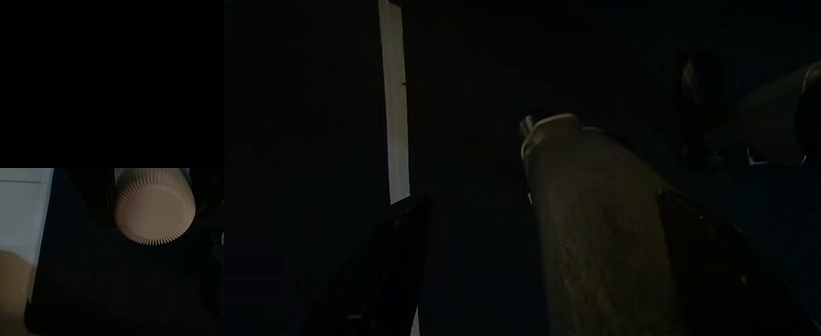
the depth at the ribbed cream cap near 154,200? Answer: 8.0 cm
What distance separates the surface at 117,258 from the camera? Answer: 59.8 cm
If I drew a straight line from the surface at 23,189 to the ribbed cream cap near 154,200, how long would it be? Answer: 63.0 cm
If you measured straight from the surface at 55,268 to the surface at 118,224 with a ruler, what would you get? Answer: 54.3 cm
